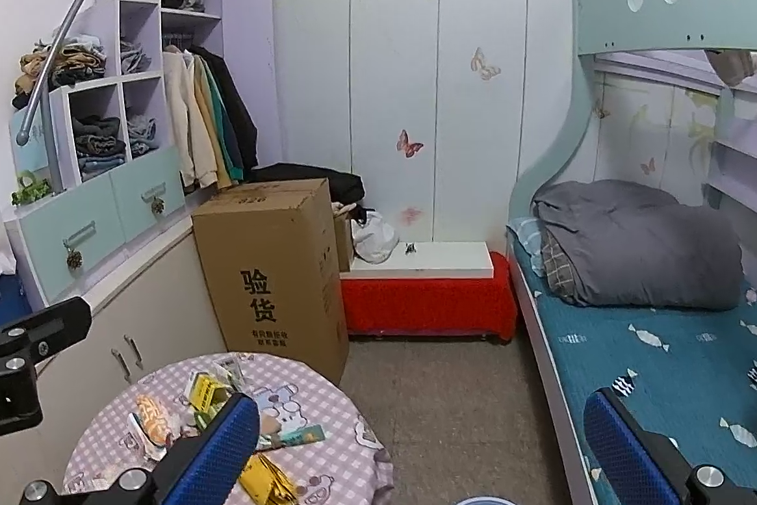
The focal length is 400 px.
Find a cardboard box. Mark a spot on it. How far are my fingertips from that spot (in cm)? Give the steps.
Where the fingertips would meet: pixel (425, 390), depth ≈ 12.9 cm
Cardboard box: pixel (345, 238), depth ≈ 171.4 cm
Forward = object depth − fingertip depth = 171.4 − 12.9 = 158.5 cm
Right of the fingertips ≈ -33.4 cm
Down from the fingertips ≈ -21.6 cm
Straight-line distance = √(forward² + right² + down²) = √(158.5² + (-33.4)² + (-21.6)²) = 163.4 cm
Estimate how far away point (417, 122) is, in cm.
174.9
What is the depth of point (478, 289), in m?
1.734
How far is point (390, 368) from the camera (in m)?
1.769
